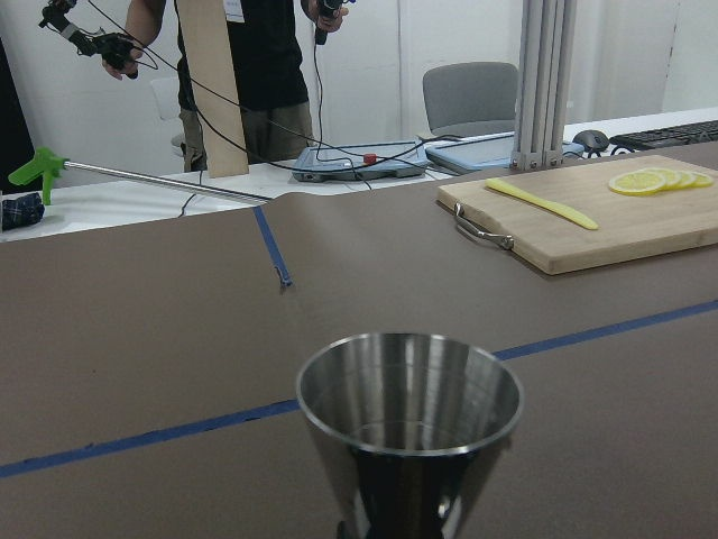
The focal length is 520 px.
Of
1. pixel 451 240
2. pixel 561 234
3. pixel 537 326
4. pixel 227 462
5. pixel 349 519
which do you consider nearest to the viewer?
pixel 349 519

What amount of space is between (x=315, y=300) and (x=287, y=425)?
0.481 ft

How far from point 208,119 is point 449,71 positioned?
1.36 m

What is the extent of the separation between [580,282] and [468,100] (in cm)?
200.9

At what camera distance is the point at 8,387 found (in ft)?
1.13

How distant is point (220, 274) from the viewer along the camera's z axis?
48.5 centimetres

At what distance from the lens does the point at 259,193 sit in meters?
1.09

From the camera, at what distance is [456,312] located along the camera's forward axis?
1.303 feet

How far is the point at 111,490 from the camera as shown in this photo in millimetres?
261

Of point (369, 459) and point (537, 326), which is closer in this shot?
point (369, 459)

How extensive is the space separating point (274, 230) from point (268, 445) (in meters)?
0.33

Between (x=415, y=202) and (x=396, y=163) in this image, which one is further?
(x=396, y=163)

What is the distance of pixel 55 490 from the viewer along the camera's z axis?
26.4 cm

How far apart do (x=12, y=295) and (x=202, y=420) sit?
0.28 metres

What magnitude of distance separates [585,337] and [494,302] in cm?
7.3

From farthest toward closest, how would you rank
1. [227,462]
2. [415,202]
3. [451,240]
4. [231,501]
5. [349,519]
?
[415,202] > [451,240] > [227,462] > [231,501] > [349,519]

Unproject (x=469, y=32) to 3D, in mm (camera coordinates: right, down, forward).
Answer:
(546, -1195, 2591)

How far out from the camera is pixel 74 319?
42.3 cm

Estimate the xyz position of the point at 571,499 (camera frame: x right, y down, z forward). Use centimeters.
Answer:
(9.8, 10.4, 24.0)

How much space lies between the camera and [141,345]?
0.38m

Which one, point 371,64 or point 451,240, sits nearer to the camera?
point 451,240

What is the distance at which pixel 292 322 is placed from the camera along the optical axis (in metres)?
0.40

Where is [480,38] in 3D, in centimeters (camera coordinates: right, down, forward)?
(60.8, -117.4, 261.9)
